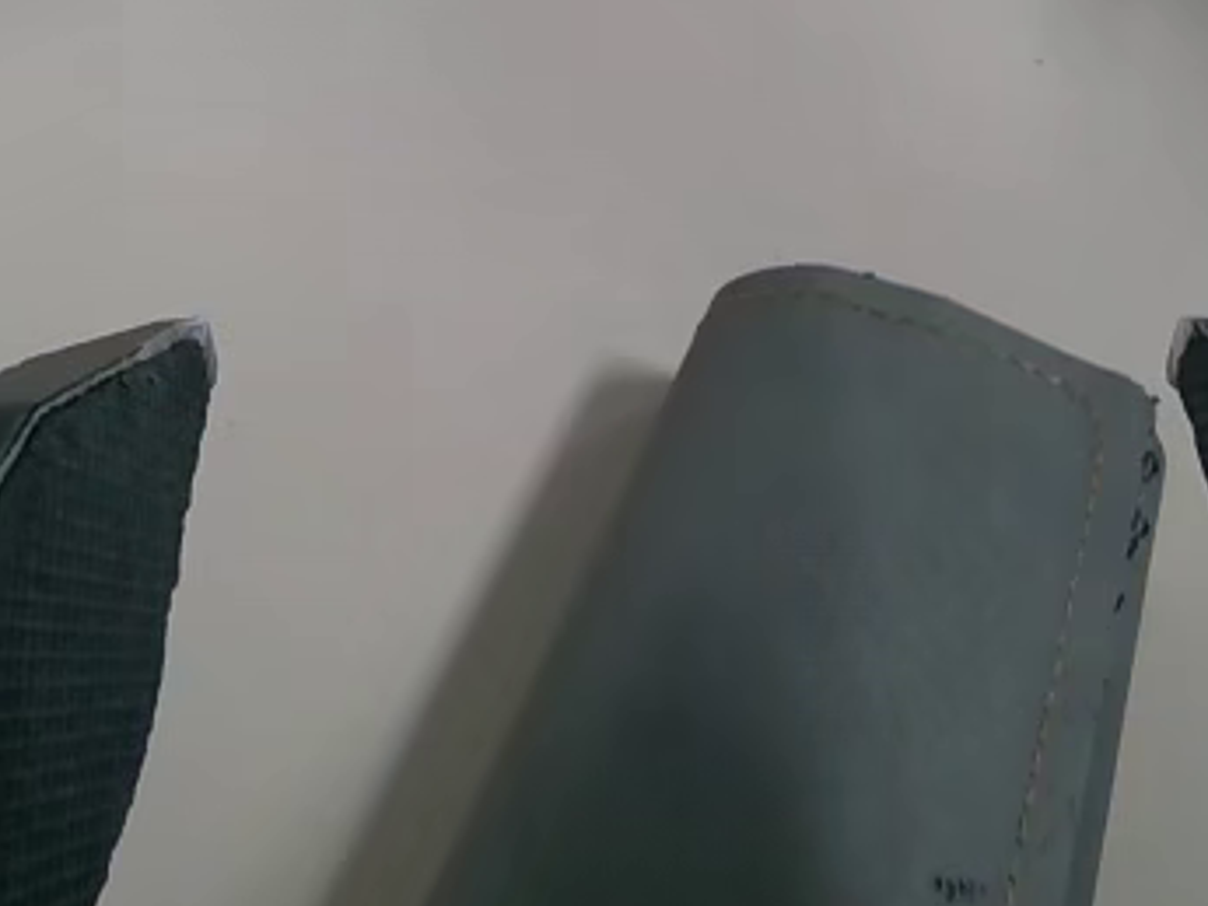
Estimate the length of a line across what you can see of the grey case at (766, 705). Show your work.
True size: about 5.8 cm
Edges: (542, 667), (1115, 765)
Size in the image = sqrt((1115 - 542)^2 + (765 - 667)^2) = 581 px
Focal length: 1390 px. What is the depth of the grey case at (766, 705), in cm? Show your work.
Distance = focal length * true size / size in the image = 1390 * 5.8 / 581 = 13.9 cm
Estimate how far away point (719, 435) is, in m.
0.16
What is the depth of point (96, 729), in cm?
7.8
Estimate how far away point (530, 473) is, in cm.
18.5
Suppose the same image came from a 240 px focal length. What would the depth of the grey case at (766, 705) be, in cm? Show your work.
Distance = focal length * true size / size in the image = 240 * 5.8 / 581 = 2.4 cm
